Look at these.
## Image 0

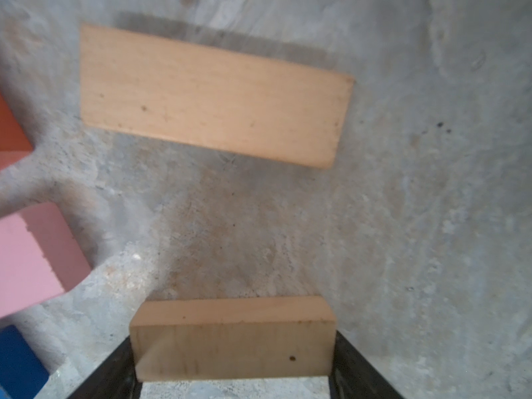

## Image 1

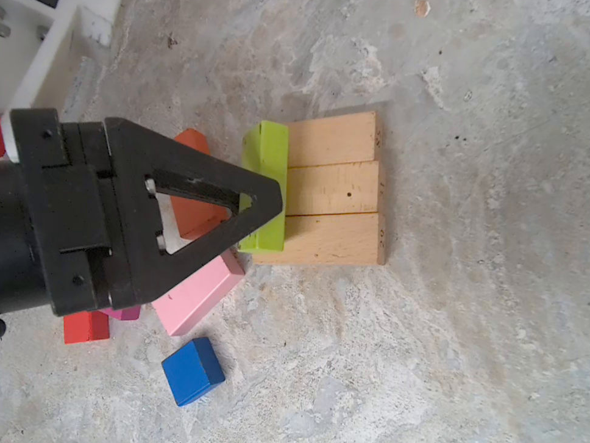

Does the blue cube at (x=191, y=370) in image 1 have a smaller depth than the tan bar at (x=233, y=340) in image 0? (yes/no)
no
